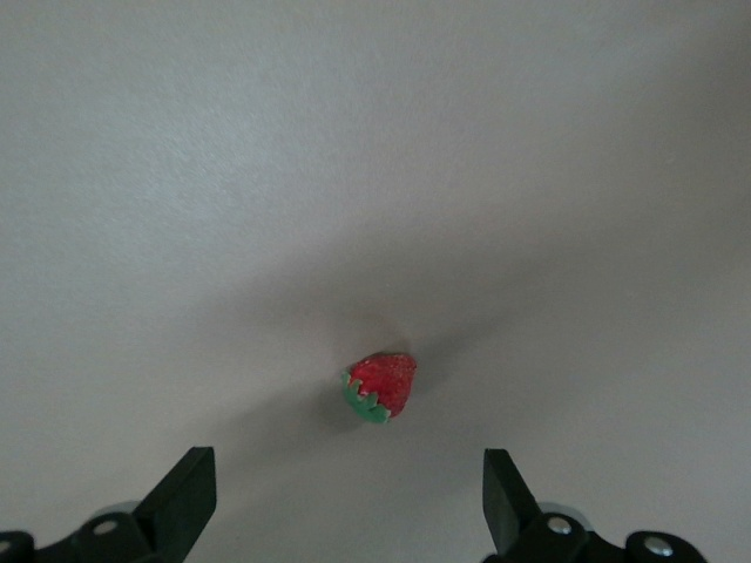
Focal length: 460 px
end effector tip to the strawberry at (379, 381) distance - 0.043 metres.
